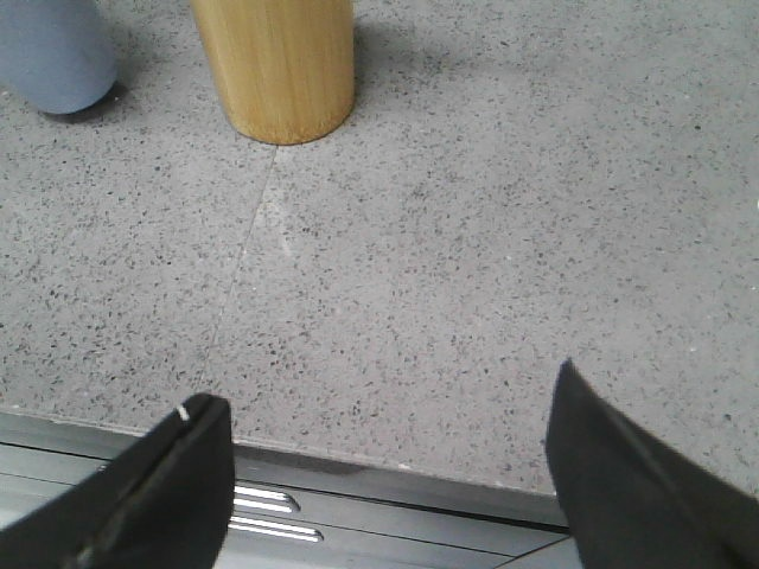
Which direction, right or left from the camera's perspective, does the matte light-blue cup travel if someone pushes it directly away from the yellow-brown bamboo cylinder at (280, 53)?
left
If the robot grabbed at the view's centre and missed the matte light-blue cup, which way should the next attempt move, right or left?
left
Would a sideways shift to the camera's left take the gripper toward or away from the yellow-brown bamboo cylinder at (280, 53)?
toward
